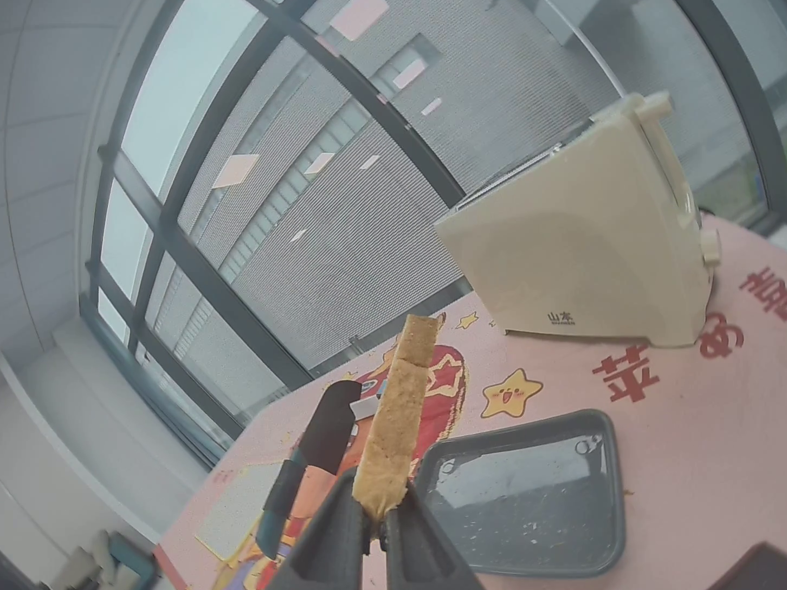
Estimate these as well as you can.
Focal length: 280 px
If I poke the toaster on its left side, will it slide toward the centre of the photo?
A: yes B: no
Answer: B
For someone facing the lens head-on, which arm, right or left, could reach the toaster without crossing their body?
A: right B: left
Answer: B
